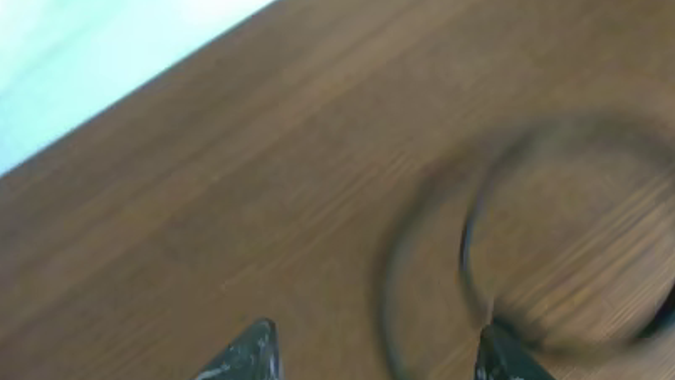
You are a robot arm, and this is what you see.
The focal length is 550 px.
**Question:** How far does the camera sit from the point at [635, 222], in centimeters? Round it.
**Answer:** 39 cm

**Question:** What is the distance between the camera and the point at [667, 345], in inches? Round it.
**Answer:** 14 in

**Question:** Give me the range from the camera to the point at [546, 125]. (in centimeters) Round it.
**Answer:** 45 cm

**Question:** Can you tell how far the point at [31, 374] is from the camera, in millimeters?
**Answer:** 443 mm

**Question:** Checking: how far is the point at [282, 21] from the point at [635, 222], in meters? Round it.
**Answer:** 0.38 m

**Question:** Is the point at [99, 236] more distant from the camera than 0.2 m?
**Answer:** yes

